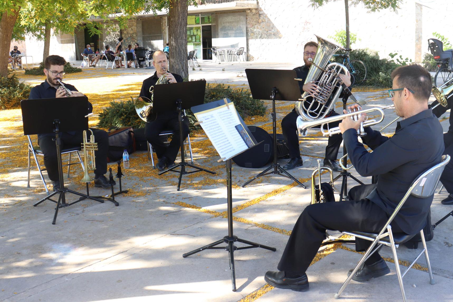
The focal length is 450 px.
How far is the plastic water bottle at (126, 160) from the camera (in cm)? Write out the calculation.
Endpoints: (125, 149), (126, 168)
True size ≈ 26.5 cm
Size in the image = √((126 - 125)² + (168 - 149)²) = 19 px
Depth = focal length · true size / size in the image = 450 · 26.5 / 19 = 627.6 cm
